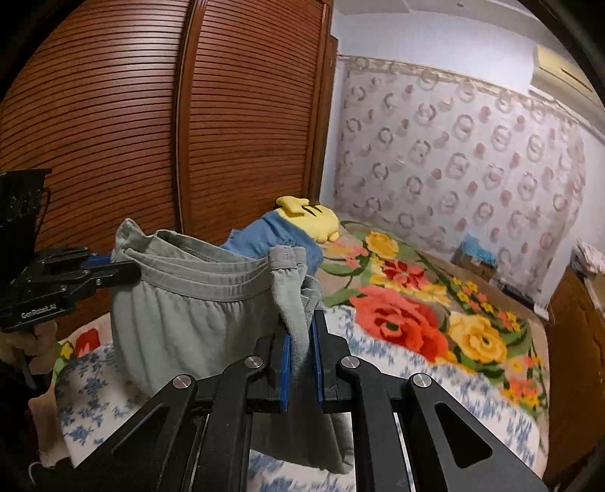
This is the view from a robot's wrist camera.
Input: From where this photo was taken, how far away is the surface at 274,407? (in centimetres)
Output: Around 6.7 centimetres
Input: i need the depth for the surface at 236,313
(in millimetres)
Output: Around 146 millimetres
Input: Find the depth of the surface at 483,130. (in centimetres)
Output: Around 115.0 centimetres
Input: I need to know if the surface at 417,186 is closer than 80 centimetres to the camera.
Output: No
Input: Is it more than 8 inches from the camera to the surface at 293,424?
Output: No
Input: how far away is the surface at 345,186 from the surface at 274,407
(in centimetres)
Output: Around 220.6 centimetres
